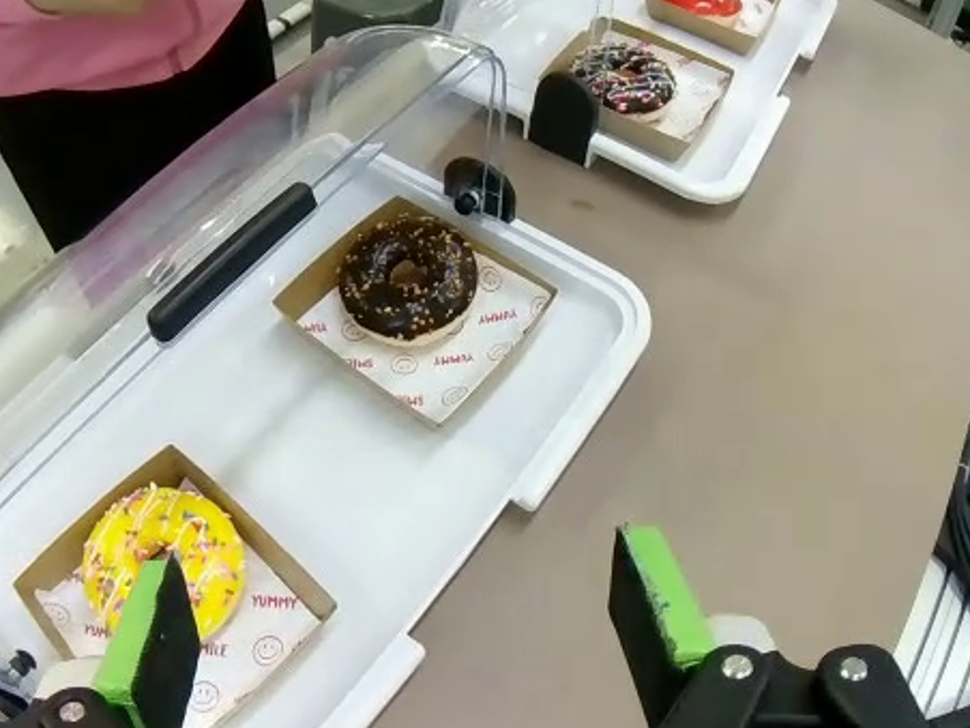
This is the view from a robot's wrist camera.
required jaw opening for the chocolate donut at column 406, row 278: 9.0 cm
